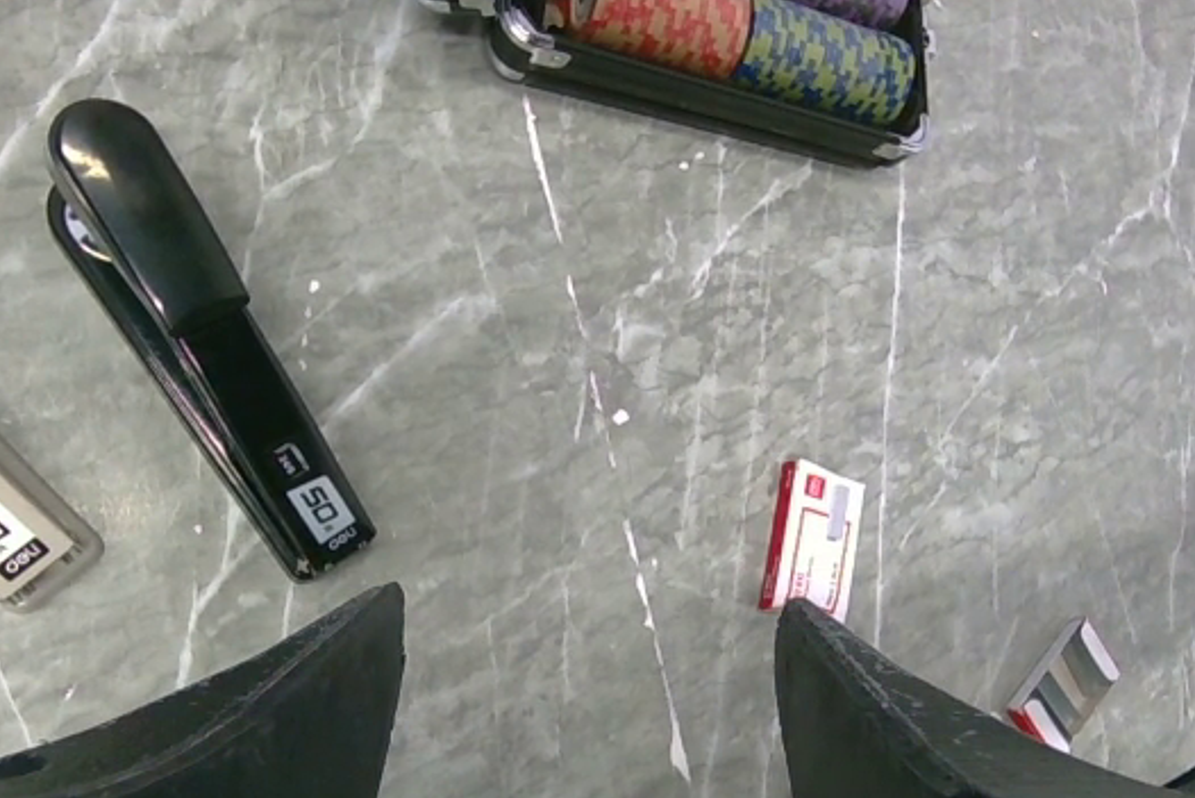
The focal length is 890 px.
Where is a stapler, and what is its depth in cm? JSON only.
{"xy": [196, 328], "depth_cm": 24.9}
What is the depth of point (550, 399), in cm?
35.5
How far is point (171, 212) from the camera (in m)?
0.24
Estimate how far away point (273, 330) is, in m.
0.31
